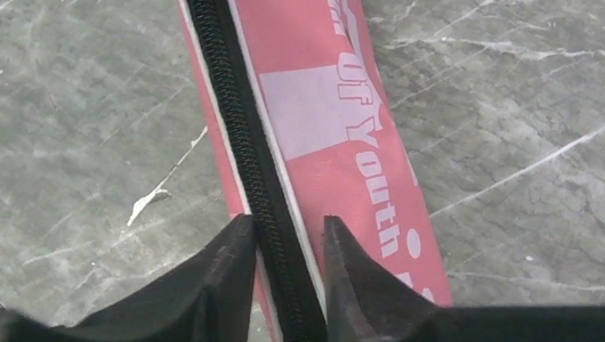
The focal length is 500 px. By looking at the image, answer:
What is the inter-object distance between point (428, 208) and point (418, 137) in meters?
0.046

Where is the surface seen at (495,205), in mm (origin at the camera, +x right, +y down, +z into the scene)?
(120, 22, 307)

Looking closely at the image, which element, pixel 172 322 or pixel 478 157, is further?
pixel 478 157

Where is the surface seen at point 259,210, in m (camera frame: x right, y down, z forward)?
(-0.013, 0.011, 0.145)

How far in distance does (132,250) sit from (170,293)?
0.864 feet

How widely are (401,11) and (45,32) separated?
25.4 centimetres

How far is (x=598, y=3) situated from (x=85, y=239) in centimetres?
37.2

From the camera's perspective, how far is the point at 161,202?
334 mm

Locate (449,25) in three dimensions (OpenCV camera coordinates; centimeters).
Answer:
(9.6, -9.6, 32.2)

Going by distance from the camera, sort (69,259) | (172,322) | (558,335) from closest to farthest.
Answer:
(558,335) → (172,322) → (69,259)

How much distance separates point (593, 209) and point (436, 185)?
0.311 feet

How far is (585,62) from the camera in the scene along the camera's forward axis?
309 mm

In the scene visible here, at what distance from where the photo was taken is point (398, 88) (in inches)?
12.68

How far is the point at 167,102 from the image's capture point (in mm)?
340

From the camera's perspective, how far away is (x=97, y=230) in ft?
1.105

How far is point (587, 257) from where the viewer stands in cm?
29.8

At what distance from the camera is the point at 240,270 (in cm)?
11.5

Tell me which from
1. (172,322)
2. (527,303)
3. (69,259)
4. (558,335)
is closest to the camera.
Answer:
(558,335)

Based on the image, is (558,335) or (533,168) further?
(533,168)

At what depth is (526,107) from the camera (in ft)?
1.021

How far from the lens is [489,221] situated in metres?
0.307

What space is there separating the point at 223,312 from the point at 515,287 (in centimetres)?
25.8

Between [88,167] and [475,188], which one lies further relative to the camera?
[88,167]
